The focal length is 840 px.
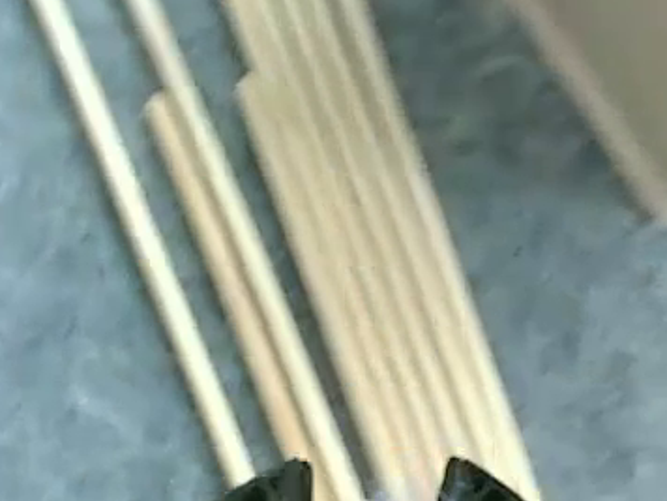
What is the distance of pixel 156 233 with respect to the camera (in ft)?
0.670

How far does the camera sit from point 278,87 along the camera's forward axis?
21.5 centimetres

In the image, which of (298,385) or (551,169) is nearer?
(298,385)

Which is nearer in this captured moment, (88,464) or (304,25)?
(88,464)

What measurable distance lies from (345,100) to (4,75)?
8.3 cm

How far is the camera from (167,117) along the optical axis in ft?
0.690

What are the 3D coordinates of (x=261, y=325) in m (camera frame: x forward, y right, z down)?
(0.198, -0.017, 0.018)

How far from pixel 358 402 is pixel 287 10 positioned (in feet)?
0.327

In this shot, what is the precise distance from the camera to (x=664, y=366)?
0.204 meters

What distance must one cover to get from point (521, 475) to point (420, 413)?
2.7 cm

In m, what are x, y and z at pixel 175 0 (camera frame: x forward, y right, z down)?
(0.223, -0.040, -0.063)

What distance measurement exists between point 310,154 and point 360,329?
4.6 cm

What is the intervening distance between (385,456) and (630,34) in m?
0.112

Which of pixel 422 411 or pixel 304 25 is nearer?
pixel 422 411

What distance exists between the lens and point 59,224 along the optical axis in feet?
0.667

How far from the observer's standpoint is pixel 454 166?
21.7 centimetres

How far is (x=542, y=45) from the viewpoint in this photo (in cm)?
22.8

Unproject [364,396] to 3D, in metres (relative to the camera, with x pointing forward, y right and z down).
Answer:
(0.194, 0.007, 0.034)

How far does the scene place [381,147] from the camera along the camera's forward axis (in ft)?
0.699

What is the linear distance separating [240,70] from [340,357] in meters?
0.078

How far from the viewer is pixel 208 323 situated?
19.9cm
